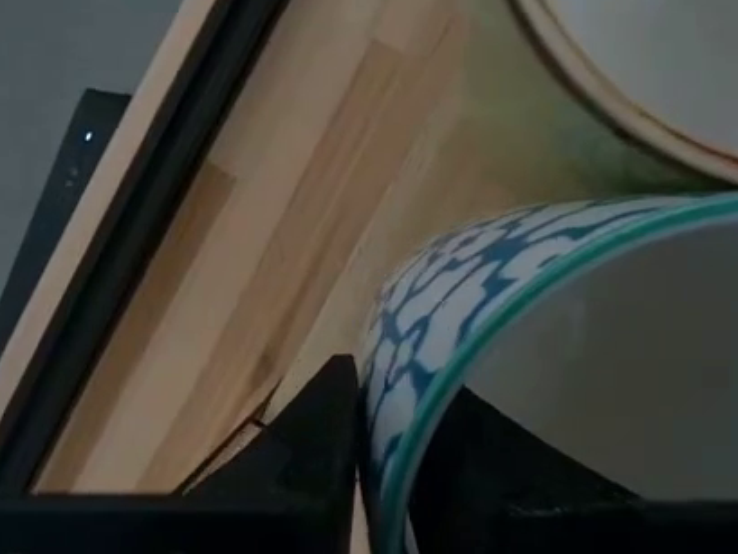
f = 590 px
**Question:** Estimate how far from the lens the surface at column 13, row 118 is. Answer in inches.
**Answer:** 44.2

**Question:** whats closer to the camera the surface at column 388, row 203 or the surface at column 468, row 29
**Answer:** surface at column 388, row 203

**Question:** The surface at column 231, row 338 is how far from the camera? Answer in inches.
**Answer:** 9.7

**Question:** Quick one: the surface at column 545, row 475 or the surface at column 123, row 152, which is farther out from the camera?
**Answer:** surface at column 123, row 152

